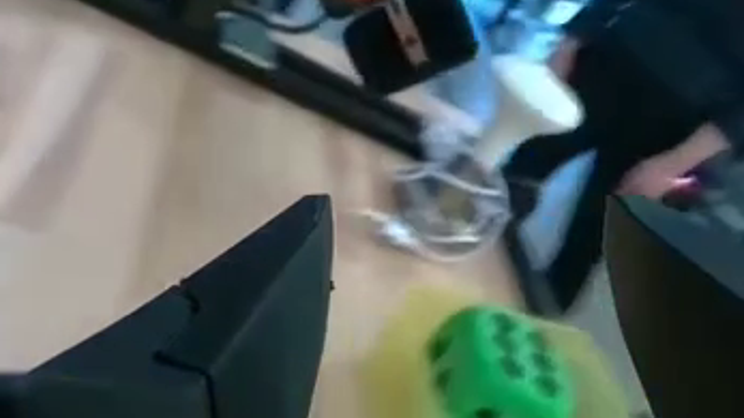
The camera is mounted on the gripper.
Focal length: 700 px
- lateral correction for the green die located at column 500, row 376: right
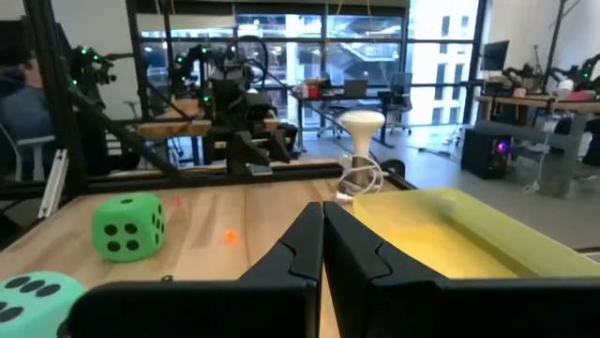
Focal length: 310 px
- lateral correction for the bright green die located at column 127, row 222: left
